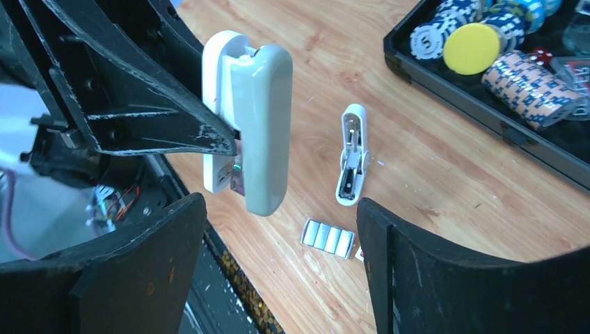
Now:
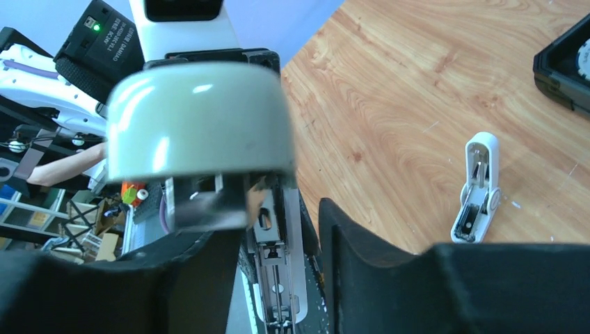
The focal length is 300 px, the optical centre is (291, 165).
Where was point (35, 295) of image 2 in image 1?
on the gripper
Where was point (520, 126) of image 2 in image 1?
[377, 98]
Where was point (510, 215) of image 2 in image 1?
[377, 172]
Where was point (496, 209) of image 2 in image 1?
[367, 169]
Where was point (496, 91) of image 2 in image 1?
[357, 68]
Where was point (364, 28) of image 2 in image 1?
[233, 4]
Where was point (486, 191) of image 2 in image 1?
[359, 154]
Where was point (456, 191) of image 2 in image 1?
[336, 158]
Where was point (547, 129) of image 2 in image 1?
[396, 99]
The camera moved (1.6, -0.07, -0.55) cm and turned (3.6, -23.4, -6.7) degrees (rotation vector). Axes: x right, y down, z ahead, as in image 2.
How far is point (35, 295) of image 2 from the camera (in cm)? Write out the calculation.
In image 1: it moves with the camera, so can't triangulate
Depth ≈ 3.1 cm
